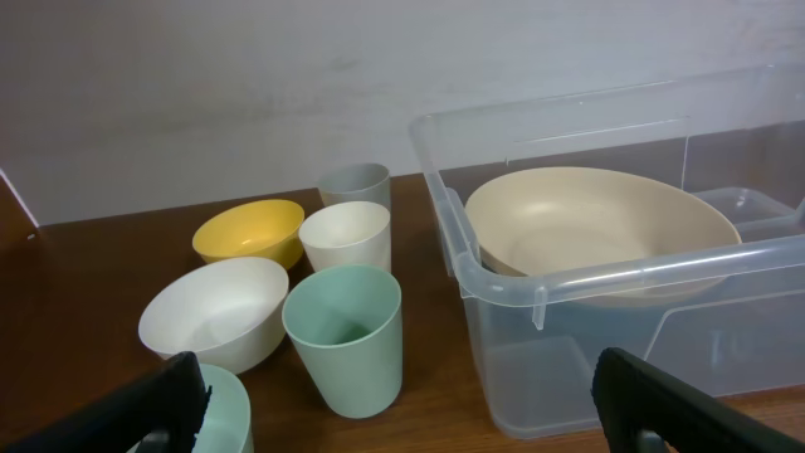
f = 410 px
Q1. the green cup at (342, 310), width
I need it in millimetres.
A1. Roughly 63 millimetres

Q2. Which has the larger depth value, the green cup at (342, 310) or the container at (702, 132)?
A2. The container

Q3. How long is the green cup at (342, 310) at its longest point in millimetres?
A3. Roughly 97 millimetres

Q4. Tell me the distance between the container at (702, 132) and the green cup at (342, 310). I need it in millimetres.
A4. Roughly 408 millimetres

